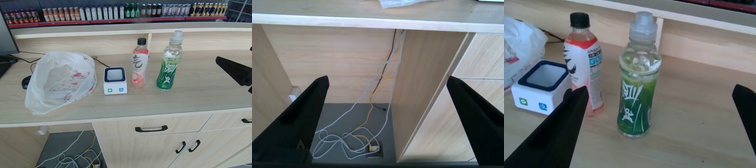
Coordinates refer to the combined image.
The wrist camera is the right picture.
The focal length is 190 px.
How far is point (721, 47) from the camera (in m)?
0.599
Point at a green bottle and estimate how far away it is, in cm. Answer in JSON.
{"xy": [637, 82], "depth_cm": 29.0}
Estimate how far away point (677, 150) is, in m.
0.377
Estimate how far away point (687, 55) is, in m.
0.644
